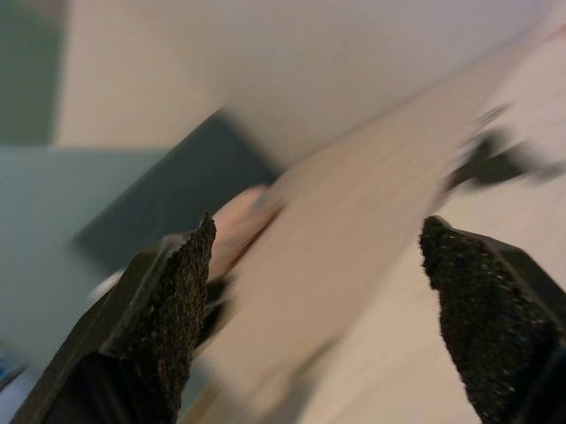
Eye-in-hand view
distance camera point (489, 291)
Round it. 0.07 meters
distance camera point (110, 339)
Round it. 0.06 meters
distance camera point (534, 334)
Round it. 0.06 meters
distance camera point (533, 193)
Round it. 0.30 meters
distance camera point (485, 359)
Round it. 0.07 meters
